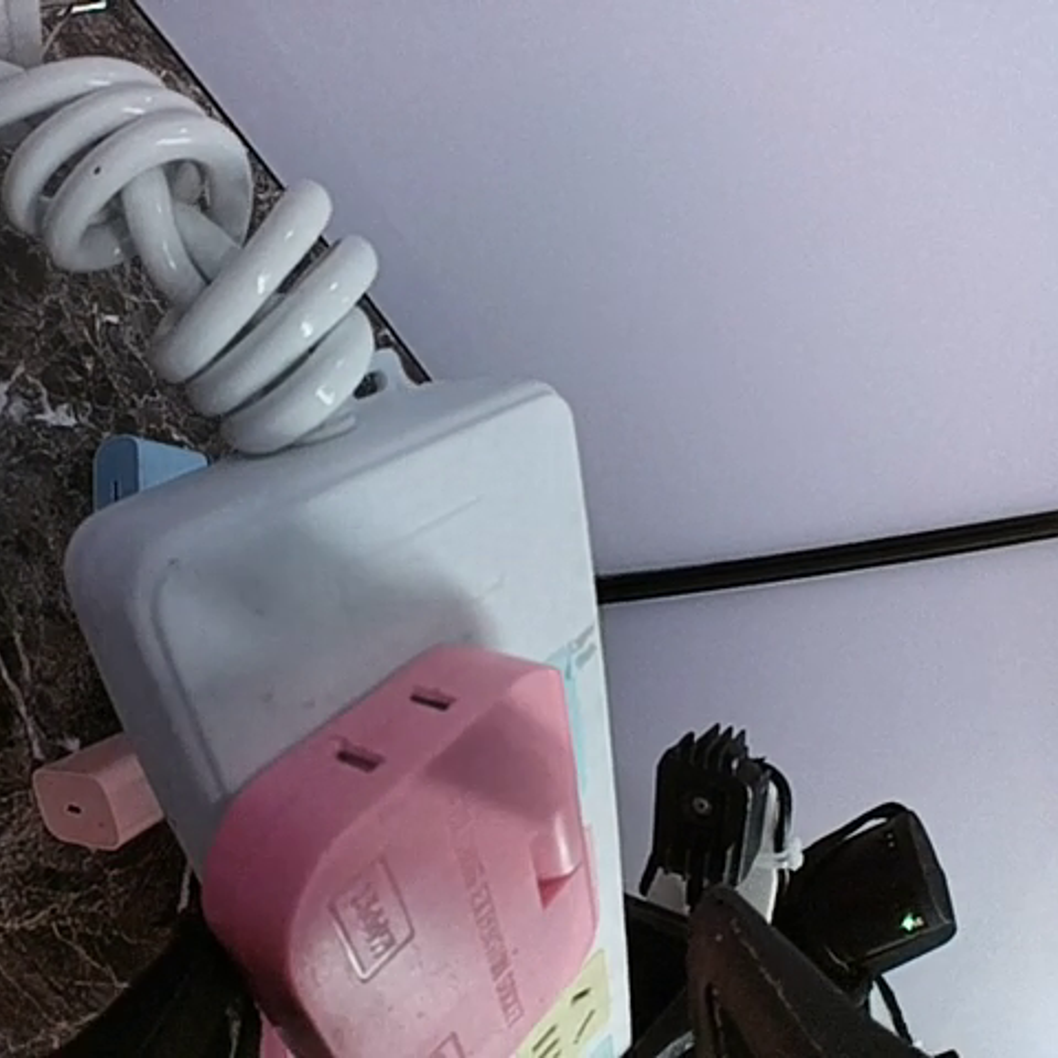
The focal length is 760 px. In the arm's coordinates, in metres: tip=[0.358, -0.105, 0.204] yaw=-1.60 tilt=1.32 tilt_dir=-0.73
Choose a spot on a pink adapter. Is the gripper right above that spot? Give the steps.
Pink adapter: at (400, 871)
Where the gripper would land: (475, 932)
Offset right in the image ≈ -0.022 m
Offset up in the image ≈ 0.009 m
Image right, in the arm's axes = (cos(yaw), sin(yaw)) = (cos(-1.60), sin(-1.60)) = (-0.029, -1.000)
Image up, in the arm's axes = (-sin(yaw), cos(yaw)) = (1.000, -0.029)
Move = offset right × image right + offset up × image up = -0.022 × (-0.029, -1.000) + 0.009 × (1.000, -0.029) = (0.010, 0.022) m
Goal = tip + move = (0.358, -0.105) + (0.010, 0.022) = (0.368, -0.083) m
Distance to move = √(0.010² + 0.022²) = 0.024 m
Lined up (within 0.02 m)? 0.024 ≥ 0.02, so no
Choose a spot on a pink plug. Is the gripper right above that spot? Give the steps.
Pink plug: at (95, 803)
Where the gripper would land: (475, 932)
Offset right in the image ≈ 0.066 m, after correcting for the viewing angle (in raw pixels, the point is left of the landing spot)
Offset up in the image ≈ 0.020 m
Image right, in the arm's axes = (cos(yaw), sin(yaw)) = (cos(-1.60), sin(-1.60)) = (-0.029, -1.000)
Image up, in the arm's axes = (-sin(yaw), cos(yaw)) = (1.000, -0.029)
Move = offset right × image right + offset up × image up = 0.066 × (-0.029, -1.000) + 0.020 × (1.000, -0.029) = (0.018, -0.067) m
Goal = tip + move = (0.358, -0.105) + (0.018, -0.067) = (0.376, -0.172) m
Distance to move = √(0.018² + (-0.067)²) = 0.069 m
Lined up (within 0.02 m)? 0.069 ≥ 0.02, so no
